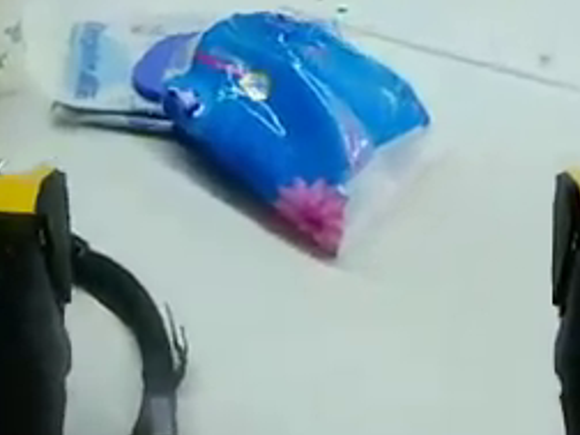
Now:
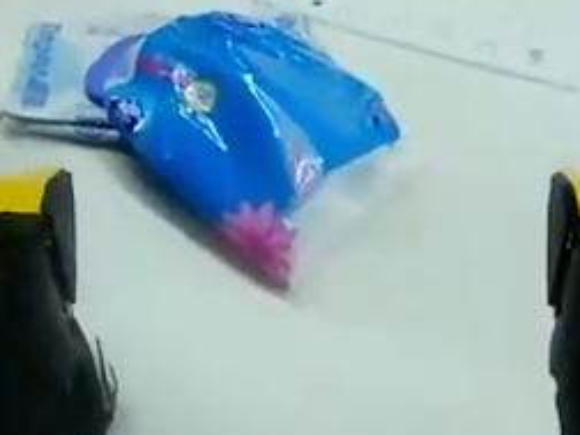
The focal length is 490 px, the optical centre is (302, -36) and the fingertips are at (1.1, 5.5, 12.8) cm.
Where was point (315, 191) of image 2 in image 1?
[362, 167]
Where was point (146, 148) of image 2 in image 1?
[203, 133]
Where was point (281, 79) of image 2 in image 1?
[331, 69]
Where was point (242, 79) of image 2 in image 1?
[296, 69]
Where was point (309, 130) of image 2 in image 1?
[358, 112]
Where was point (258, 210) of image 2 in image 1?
[312, 185]
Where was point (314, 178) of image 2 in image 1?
[364, 152]
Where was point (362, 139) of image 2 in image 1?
[401, 122]
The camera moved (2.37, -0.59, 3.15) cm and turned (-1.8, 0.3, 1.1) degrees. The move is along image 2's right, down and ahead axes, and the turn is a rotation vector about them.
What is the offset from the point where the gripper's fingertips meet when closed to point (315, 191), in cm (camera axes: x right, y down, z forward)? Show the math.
Same point in image 1: (362, 167)
Lens distortion: too large to triangulate
Depth by eye ≈ 17.5 cm
Right of the camera ≈ 0.5 cm
Down from the camera ≈ 8.8 cm
From the fingertips = (right, down, depth) - fingertips = (0.5, 8.8, 17.5) - (1.1, 5.5, 12.8) = (-0.6, 3.3, 4.7) cm
Would the fingertips close on that exact spot? no
